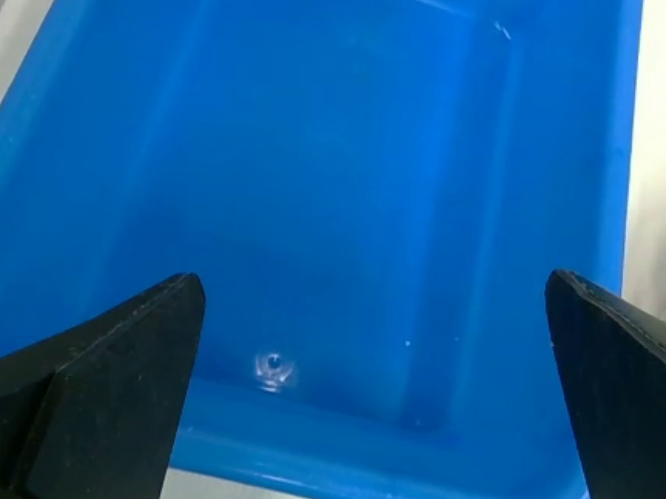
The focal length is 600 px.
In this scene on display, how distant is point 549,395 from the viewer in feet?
1.000

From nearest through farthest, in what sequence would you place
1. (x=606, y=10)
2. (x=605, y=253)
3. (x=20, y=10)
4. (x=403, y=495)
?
(x=403, y=495), (x=605, y=253), (x=606, y=10), (x=20, y=10)

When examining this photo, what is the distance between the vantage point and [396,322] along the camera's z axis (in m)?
0.398

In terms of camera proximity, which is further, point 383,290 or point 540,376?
point 383,290

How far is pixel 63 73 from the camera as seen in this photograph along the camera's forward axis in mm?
286

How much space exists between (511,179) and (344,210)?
0.398 ft

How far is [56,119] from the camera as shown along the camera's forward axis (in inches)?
11.45

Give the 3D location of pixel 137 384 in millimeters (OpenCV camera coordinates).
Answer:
(-36, 25, 115)

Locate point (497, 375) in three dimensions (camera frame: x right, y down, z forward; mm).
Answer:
(98, 75, 360)

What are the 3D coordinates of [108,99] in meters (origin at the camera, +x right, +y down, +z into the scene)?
(-0.125, -0.084, 0.338)

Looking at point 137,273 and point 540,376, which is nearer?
point 540,376

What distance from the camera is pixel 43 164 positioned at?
29.1 centimetres

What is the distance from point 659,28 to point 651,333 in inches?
20.04

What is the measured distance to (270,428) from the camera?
285mm

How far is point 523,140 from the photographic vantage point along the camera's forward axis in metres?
0.419

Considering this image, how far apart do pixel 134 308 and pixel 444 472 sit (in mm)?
210

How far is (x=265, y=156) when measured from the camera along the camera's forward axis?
413 mm

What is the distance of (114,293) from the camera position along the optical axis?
0.376m

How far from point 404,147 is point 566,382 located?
1.030ft

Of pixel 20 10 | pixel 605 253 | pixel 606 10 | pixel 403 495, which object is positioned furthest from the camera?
pixel 20 10

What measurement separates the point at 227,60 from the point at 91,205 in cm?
14.5

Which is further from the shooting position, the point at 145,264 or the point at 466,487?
the point at 145,264

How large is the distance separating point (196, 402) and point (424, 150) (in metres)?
0.236
